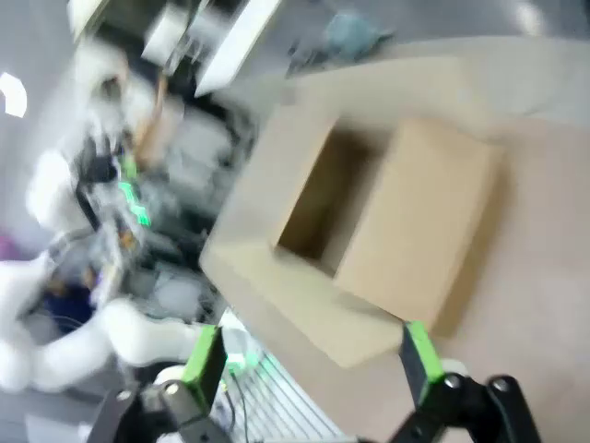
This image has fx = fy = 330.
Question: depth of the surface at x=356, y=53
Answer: 77.3in

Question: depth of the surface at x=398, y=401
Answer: 17.3in

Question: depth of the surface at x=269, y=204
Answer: 33.1in

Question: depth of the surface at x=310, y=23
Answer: 115.0in

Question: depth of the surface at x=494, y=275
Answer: 15.8in

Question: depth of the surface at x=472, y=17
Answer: 57.6in

